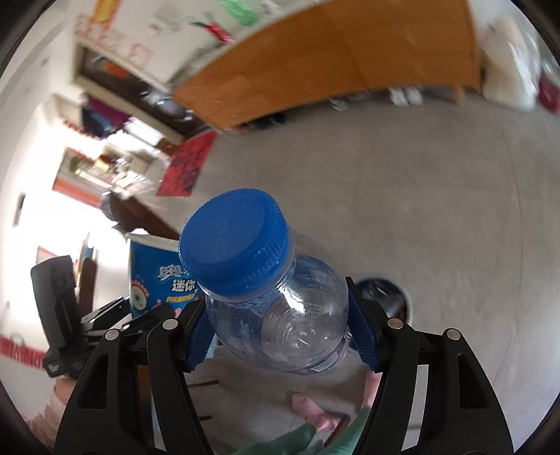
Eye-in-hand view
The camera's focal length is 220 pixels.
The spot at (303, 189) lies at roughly 1086 mm from the camera.
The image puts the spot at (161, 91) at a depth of 1726 mm.
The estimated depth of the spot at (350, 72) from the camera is 774 mm.
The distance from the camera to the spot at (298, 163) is 1163 mm.
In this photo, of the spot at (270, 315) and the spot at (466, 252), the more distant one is the spot at (466, 252).
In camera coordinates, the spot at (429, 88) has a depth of 794 mm.
